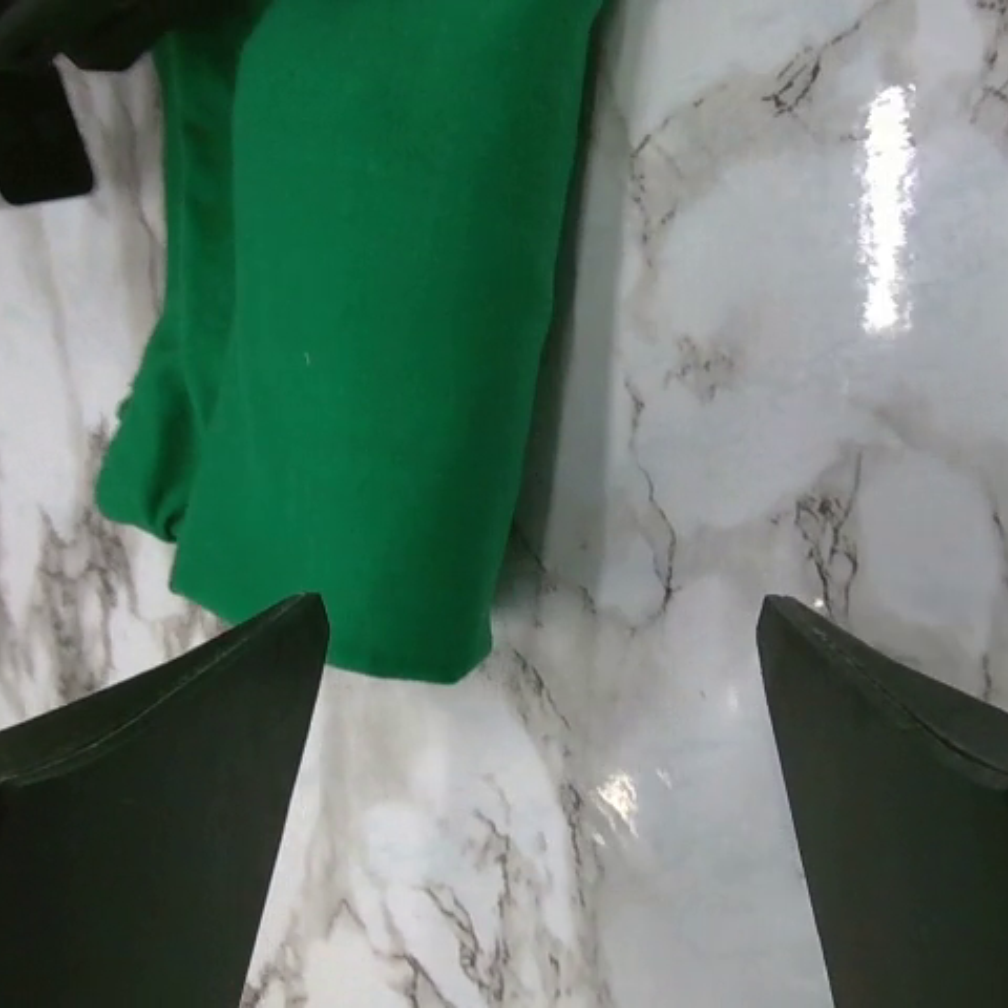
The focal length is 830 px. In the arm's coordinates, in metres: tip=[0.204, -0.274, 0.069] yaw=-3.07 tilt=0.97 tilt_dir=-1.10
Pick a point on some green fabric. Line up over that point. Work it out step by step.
Green fabric: pixel (326, 429)
Going straight down, the gripper lands at: (655, 592)
Gap right in the image ≈ -0.046 m
Gap up in the image ≈ 0.036 m
Image right, in the arm's axes = (cos(yaw), sin(yaw)) = (cos(-3.07), sin(-3.07)) = (-0.997, -0.072)
Image up, in the arm's axes = (-sin(yaw), cos(yaw)) = (0.072, -0.997)
Move = gap right × image right + gap up × image up = -0.046 × (-0.997, -0.072) + 0.036 × (0.072, -0.997) = (0.048, -0.033) m
Goal = tip + move = (0.204, -0.274) + (0.048, -0.033) = (0.252, -0.307) m
Distance to move = √(0.048² + (-0.033)²) = 0.058 m
Already lined up (within 0.02 m)? 0.058 ≥ 0.02, so no
